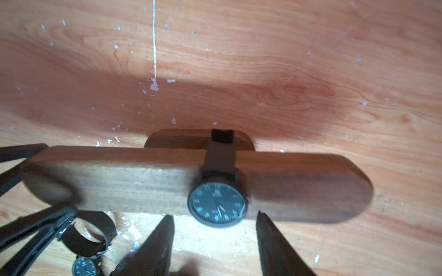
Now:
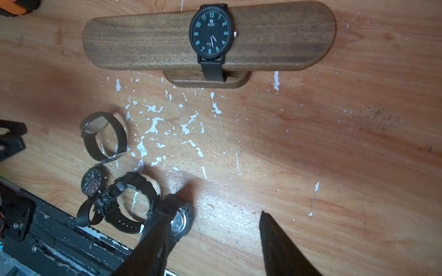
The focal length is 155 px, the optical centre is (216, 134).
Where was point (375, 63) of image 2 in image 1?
[386, 147]
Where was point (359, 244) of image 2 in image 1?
out of view
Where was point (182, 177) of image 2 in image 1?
[185, 256]
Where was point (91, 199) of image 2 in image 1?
out of view
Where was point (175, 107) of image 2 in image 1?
hidden
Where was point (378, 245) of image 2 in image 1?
out of view
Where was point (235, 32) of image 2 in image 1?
[248, 199]
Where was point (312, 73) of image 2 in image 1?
hidden
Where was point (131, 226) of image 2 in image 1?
out of view
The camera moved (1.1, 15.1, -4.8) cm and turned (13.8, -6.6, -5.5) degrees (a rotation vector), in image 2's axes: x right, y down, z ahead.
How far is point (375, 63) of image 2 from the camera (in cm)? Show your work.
In image 1: (386, 147)
Lens distortion: small, but non-square pixels can throw off triangulation
Depth by eye ≈ 18.7 cm
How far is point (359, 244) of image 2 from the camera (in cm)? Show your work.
In image 1: out of view, so can't triangulate
Depth by eye ≈ 18.4 cm
